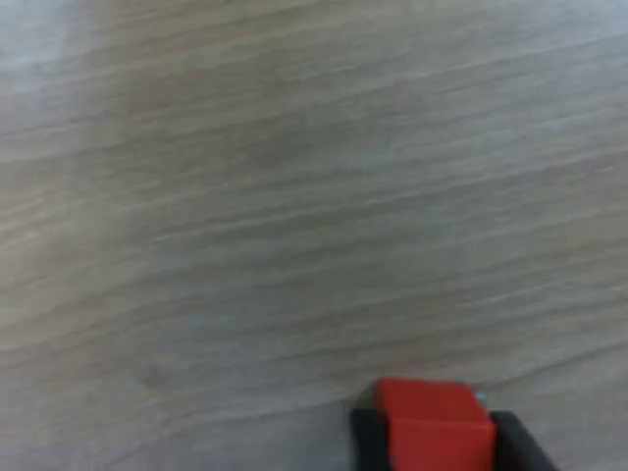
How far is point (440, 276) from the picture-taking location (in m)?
0.166

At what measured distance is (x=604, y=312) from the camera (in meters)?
0.168

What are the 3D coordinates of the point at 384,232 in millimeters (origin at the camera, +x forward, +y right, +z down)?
(164, 20, -1)

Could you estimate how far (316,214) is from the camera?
0.536 ft

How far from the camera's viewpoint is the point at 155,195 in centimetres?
16.2

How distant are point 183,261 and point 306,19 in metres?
0.072

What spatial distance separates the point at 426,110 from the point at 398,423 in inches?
3.15

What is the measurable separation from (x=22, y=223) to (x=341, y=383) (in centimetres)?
9.8

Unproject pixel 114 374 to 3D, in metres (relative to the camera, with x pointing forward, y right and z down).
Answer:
(0.171, -0.056, 0.039)

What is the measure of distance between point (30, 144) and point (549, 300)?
146 mm

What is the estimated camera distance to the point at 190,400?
0.173 metres

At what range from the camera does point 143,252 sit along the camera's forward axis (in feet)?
0.541

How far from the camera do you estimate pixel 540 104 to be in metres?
0.159

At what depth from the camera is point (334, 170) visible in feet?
0.529

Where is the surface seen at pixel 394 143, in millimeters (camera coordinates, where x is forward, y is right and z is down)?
(160, 22, -25)

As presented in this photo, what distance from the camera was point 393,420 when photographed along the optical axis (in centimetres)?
14.4

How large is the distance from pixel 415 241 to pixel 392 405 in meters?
0.044

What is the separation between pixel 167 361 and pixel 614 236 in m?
0.128
